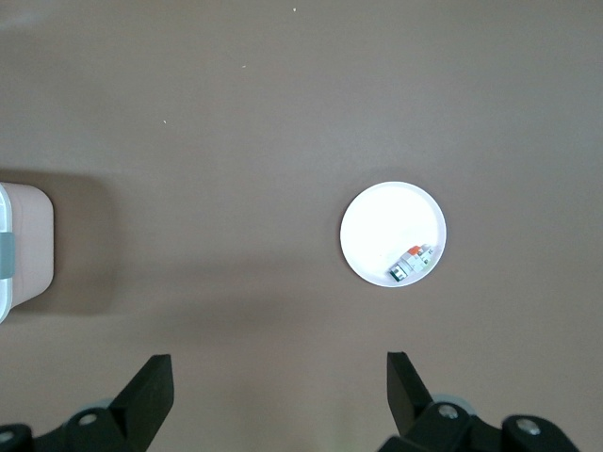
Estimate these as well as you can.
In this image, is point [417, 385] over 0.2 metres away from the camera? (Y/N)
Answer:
N
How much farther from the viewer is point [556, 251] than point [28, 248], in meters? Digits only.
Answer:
0.09
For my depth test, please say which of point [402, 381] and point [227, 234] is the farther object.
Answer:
point [227, 234]
